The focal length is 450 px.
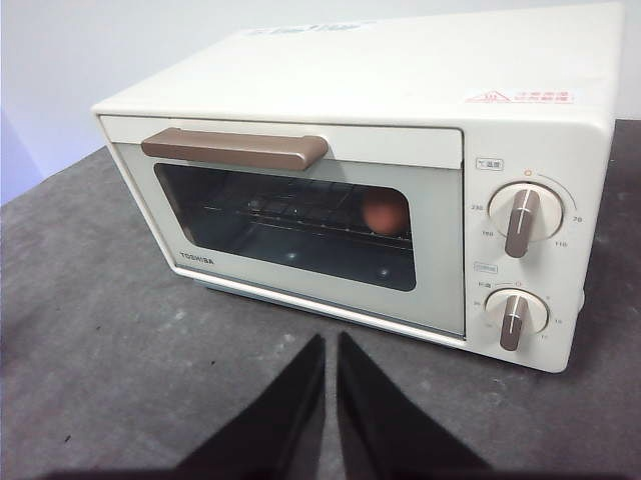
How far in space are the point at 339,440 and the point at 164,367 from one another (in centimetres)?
17.3

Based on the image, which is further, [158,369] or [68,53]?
[68,53]

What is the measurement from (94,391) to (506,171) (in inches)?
14.55

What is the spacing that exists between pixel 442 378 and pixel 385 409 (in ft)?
0.921

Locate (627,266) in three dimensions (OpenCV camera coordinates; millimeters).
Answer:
(263, 25, 399)

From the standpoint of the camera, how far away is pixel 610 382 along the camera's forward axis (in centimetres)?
31.5

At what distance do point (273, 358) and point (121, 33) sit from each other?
77.4 cm

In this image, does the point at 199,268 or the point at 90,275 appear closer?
the point at 199,268

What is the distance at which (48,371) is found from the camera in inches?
16.40

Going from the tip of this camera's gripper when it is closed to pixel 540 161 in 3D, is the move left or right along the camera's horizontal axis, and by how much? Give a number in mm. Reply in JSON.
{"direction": "right", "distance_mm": 101}

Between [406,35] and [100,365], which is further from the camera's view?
[100,365]

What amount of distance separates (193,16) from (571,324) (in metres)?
0.763

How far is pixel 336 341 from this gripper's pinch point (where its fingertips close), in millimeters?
270

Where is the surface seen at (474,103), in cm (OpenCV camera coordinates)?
(7.5, -7.0, 23.4)

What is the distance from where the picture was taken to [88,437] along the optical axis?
352 millimetres

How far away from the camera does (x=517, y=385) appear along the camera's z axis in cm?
32.6

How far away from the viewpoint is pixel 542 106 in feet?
0.712

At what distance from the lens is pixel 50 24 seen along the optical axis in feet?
3.063

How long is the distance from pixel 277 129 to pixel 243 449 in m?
0.235

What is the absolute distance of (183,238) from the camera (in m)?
0.425

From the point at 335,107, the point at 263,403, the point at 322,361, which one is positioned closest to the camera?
the point at 263,403

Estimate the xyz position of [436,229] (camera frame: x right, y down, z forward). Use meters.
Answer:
(0.066, -0.006, 0.276)

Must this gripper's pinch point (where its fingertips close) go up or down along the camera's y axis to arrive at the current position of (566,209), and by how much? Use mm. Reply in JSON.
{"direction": "up", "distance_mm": 44}

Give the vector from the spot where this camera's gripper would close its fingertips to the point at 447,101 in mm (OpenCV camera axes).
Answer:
(62, -103, 119)

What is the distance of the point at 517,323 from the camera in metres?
0.263

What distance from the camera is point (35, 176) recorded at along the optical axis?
1.369 m

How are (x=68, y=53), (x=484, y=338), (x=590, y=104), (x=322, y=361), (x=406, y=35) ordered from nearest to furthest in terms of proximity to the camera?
1. (x=322, y=361)
2. (x=590, y=104)
3. (x=484, y=338)
4. (x=406, y=35)
5. (x=68, y=53)
